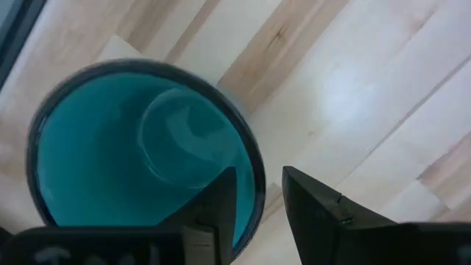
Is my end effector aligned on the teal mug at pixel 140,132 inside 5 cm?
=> No
